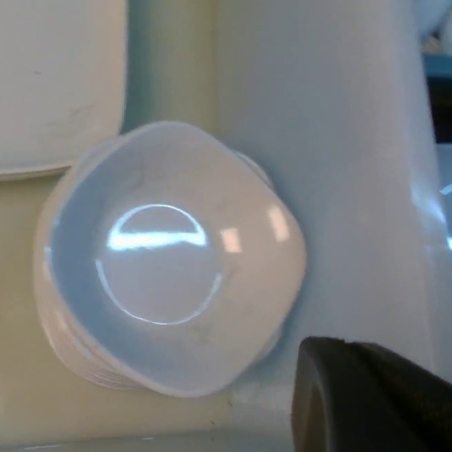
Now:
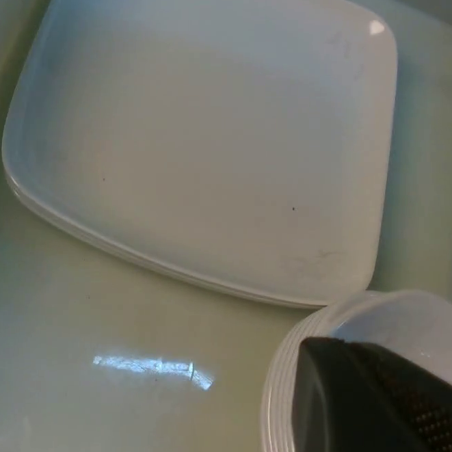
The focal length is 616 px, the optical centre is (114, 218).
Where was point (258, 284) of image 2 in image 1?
[9, 162]
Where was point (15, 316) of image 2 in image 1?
out of view
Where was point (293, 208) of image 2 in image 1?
[32, 73]
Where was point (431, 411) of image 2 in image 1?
on the gripper
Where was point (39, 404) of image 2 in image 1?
out of view
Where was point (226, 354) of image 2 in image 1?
[2, 242]
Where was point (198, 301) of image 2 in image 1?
out of view
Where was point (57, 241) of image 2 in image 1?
out of view
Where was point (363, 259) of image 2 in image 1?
[111, 105]
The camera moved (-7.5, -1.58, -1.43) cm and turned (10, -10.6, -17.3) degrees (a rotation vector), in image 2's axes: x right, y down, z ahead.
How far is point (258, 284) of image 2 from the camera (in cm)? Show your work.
Match in image 1: (9, 162)
Lens distortion: small
With the camera's turn undone = (9, 162) rotated by (-10, 10.6, 17.3) degrees = (128, 257)
Shift in x = 128 - 258 = -130 px
Pixels from centre = 128 - 114 = 14 px
Depth = (focal length * move right - pixels from centre * move ahead) / shift = (616 * (-7.5) - 14 * (-1.43)) / (-130) = (-4620 - (-20.02)) / (-130) = -4599.98 / (-130) = 35.4 cm
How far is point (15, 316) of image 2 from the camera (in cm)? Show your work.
Match in image 1: out of view, so can't triangulate
Depth by eye ≈ 34.1 cm
